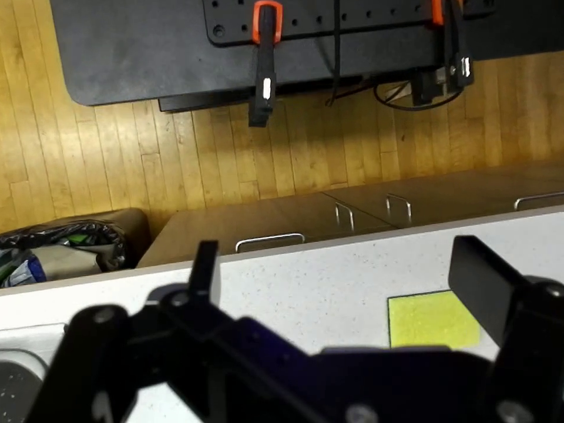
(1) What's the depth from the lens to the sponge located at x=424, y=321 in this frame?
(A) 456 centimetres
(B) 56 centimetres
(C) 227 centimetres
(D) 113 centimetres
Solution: (B) 56 centimetres
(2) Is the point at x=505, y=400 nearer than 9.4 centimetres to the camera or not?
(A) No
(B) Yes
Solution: (B) Yes
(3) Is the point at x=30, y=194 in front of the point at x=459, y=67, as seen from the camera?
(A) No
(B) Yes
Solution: (A) No
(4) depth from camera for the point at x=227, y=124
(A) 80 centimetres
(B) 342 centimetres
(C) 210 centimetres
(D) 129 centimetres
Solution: (D) 129 centimetres
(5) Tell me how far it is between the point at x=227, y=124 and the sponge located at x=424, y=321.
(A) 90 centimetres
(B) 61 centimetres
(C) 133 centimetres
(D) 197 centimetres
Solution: (A) 90 centimetres
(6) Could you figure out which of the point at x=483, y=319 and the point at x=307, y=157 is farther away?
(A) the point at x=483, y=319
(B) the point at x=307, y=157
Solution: (B) the point at x=307, y=157
